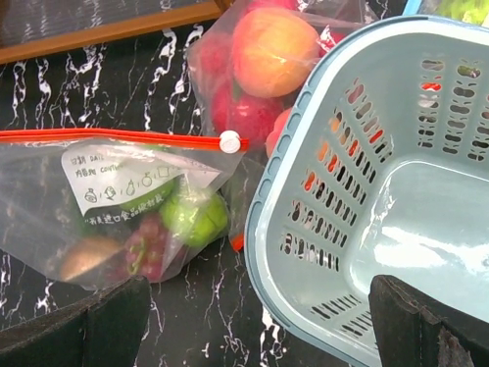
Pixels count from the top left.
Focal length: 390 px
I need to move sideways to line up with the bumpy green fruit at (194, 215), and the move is 7 cm left.
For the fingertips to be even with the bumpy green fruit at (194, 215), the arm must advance 18 cm.
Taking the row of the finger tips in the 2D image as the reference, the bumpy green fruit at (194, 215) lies above it.
